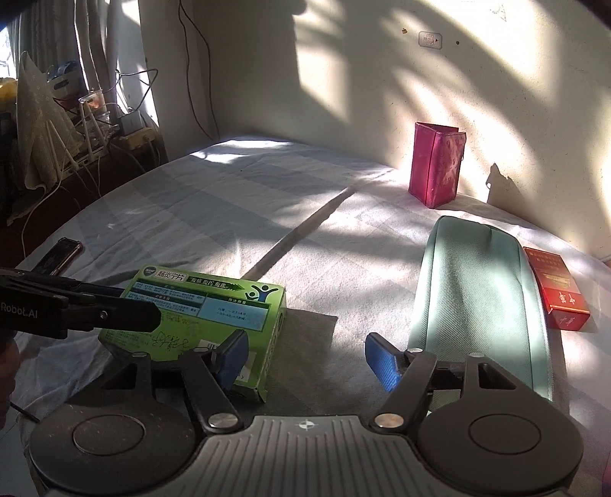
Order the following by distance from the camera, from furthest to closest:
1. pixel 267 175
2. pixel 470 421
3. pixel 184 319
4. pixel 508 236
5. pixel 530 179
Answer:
pixel 267 175
pixel 530 179
pixel 508 236
pixel 184 319
pixel 470 421

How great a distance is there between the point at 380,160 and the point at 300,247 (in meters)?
0.27

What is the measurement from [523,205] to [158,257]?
0.47 metres

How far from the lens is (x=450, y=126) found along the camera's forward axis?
0.32 metres

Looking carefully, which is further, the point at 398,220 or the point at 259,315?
the point at 398,220

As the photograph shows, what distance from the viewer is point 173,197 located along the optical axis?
37.8 cm

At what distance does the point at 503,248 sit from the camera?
0.21 m

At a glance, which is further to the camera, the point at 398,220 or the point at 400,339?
the point at 398,220

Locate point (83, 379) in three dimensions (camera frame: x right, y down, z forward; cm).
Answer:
(-18.5, 9.0, 16.6)

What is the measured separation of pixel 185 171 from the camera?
0.45 meters

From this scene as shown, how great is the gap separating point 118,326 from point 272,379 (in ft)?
0.33

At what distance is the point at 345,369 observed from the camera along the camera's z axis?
6.88 inches

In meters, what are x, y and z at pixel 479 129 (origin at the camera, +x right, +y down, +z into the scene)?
(0.231, -0.189, 0.298)

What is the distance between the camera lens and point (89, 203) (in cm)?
52.2

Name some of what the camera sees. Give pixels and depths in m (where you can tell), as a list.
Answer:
- long pale-green pouch [477, 306]: 0.178 m
- red carton [558, 287]
- sunlit wall [344, 77]: 0.380 m
- phone [63, 254]
- magenta box [435, 168]: 0.295 m

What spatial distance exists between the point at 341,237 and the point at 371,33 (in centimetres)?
32.1

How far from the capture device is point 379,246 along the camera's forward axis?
26.7cm

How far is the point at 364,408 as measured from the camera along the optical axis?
0.503 feet
